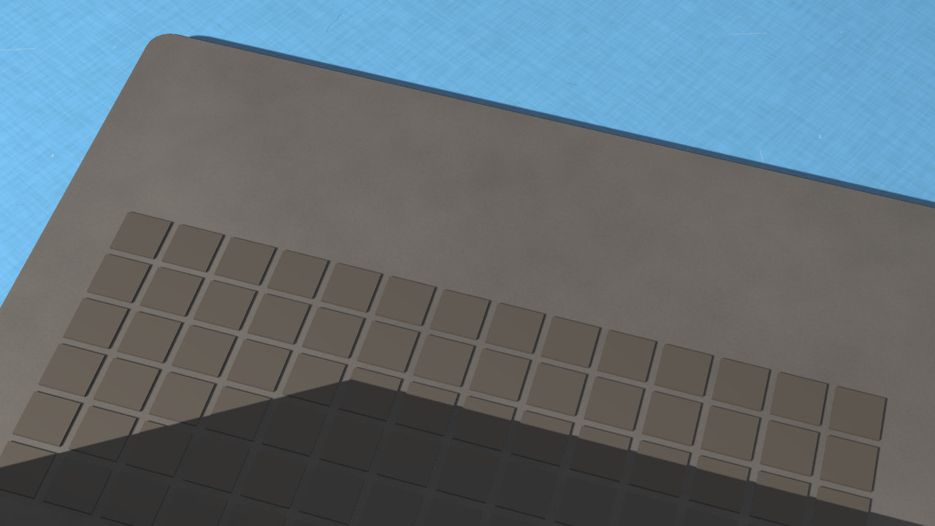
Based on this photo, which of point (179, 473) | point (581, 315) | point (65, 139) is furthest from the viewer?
point (65, 139)

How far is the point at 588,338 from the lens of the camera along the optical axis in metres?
0.527

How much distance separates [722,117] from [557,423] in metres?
0.158

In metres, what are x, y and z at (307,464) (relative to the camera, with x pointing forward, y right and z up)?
(0.498, -0.050, -0.063)

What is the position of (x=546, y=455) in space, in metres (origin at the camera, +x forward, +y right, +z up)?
(0.501, 0.025, -0.060)

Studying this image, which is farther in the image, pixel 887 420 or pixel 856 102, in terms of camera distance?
pixel 856 102

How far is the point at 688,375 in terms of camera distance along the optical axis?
0.520m

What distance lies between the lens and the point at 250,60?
59.9cm

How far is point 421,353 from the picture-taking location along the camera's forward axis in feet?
1.714

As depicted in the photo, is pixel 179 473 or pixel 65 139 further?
pixel 65 139

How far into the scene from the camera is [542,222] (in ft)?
1.827

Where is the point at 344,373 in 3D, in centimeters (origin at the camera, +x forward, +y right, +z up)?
(51.8, -4.0, -3.6)

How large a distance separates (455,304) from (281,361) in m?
0.061

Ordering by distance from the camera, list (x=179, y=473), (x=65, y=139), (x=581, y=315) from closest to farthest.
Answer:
(x=179, y=473) → (x=581, y=315) → (x=65, y=139)

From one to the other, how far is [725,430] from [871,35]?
20.4 cm

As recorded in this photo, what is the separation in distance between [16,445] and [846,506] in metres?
0.259

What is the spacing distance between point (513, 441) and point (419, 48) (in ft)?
0.605

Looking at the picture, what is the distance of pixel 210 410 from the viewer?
0.509m

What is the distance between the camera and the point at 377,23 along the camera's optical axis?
0.628 m

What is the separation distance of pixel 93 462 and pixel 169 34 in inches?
7.25

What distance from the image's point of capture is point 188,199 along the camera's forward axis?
55.9cm

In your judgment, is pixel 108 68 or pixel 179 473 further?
pixel 108 68

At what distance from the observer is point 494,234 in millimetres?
553
